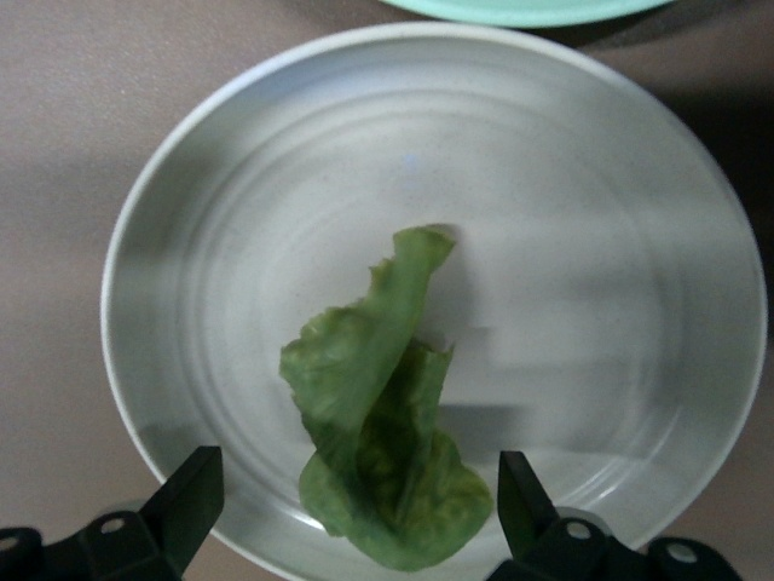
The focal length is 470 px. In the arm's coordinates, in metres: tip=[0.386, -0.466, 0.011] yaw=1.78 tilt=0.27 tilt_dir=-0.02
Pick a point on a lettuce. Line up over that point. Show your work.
Lettuce: pixel (381, 454)
Where the gripper would land: (361, 473)
Offset right in the picture ≈ 0.009 m
Offset up in the picture ≈ 0.023 m
Picture right, in the arm's axes = (cos(yaw), sin(yaw)) = (cos(1.78), sin(1.78)) = (-0.208, 0.978)
Picture up, in the arm's axes = (-sin(yaw), cos(yaw)) = (-0.978, -0.208)
Move = offset right × picture right + offset up × picture up = 0.009 × (-0.208, 0.978) + 0.023 × (-0.978, -0.208) = (-0.024, 0.004) m
Target = tip + move = (0.386, -0.466) + (-0.024, 0.004) = (0.362, -0.462) m
Distance to move = √((-0.024)² + 0.004²) = 0.024 m
Lined up already (within 0.02 m)? 0.024 ≥ 0.02, so no
